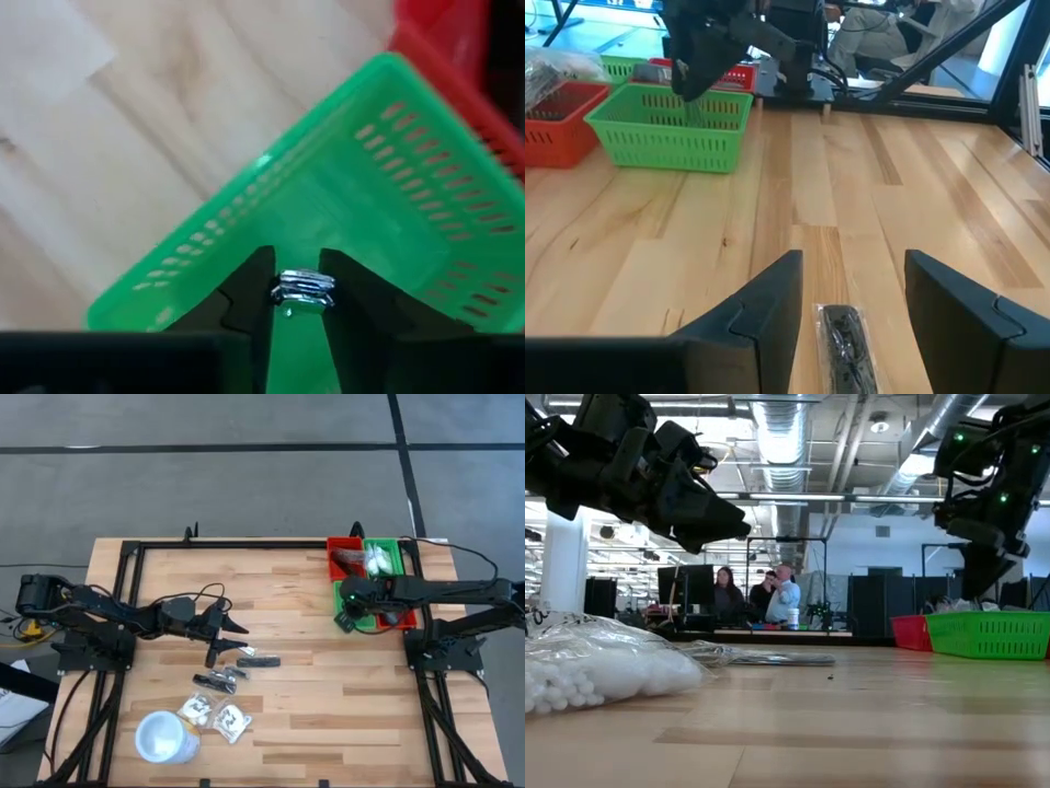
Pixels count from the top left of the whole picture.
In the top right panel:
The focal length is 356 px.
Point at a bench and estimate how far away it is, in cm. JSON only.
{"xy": [934, 174], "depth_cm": 45.1}
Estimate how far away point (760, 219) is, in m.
0.339
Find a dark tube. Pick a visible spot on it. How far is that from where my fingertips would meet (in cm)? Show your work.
Where the fingertips would meet: pixel (859, 262), depth ≈ 11.0 cm
Dark tube: pixel (845, 335), depth ≈ 24.5 cm
Ahead = object depth - fingertip depth = 24.5 - 11.0 = 13.5 cm
Right of the fingertips ≈ 0.2 cm
Down from the fingertips ≈ 7.5 cm
Total distance = sqrt(ahead^2 + right^2 + down^2) = sqrt(13.5^2 + 0.2^2 + 7.5^2) = 15.4 cm
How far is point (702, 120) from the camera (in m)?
0.452
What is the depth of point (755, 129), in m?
0.493
